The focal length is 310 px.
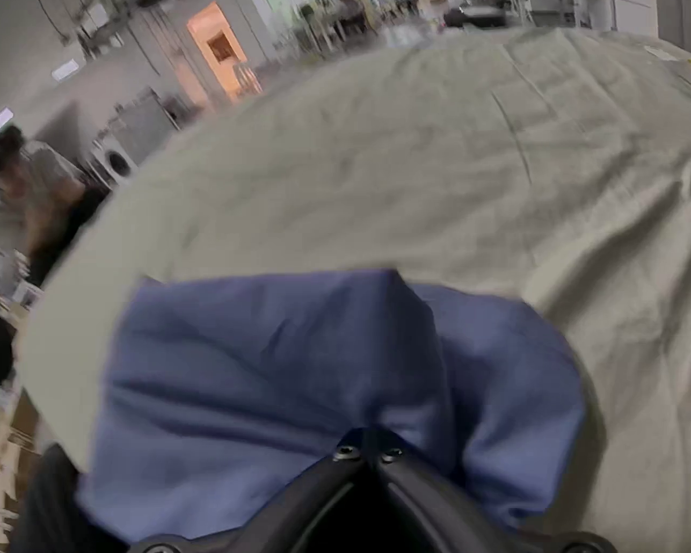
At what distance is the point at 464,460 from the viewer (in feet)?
0.307

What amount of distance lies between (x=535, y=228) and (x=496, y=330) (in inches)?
3.69

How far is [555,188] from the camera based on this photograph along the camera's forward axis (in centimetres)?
18.1

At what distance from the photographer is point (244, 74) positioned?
217.99 inches

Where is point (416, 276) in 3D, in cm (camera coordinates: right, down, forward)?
(4.2, 0.0, 17.7)

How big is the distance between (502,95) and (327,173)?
24.0 cm

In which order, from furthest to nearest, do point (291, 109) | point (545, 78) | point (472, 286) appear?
1. point (291, 109)
2. point (545, 78)
3. point (472, 286)

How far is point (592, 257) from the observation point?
13.7cm

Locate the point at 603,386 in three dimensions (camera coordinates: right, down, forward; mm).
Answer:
(116, 48, 97)

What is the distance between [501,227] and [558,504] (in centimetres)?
16.0

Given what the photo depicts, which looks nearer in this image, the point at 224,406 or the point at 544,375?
the point at 544,375

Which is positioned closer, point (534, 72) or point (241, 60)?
point (534, 72)

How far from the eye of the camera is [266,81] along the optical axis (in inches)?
187.43

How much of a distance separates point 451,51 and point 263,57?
7.195 meters

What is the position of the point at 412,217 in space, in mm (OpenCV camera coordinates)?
(47, -43, 212)

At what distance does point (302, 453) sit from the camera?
0.118 meters

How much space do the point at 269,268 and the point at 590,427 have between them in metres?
0.229

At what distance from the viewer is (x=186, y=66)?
583.8 cm

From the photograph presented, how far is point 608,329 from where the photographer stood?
0.365 feet

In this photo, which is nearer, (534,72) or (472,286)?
(472,286)

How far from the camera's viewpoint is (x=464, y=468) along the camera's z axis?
9.3cm

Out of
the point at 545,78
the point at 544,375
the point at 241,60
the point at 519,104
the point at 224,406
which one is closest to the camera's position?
the point at 544,375

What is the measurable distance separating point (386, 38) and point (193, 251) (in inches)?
207.57
